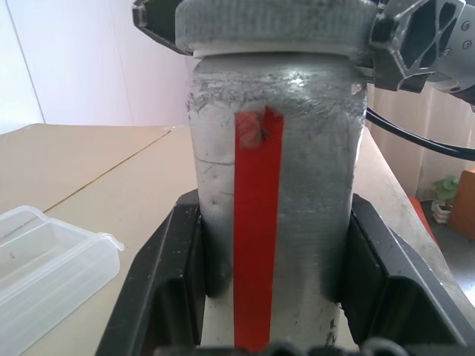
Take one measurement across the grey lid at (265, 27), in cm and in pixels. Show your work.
Actual size ≈ 4.1 cm
Opposite edges: (176, 27), (370, 27)
Apparent size = 370 - 176 = 194 px
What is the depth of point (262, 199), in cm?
6.2
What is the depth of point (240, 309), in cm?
7.2
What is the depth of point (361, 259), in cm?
6.6
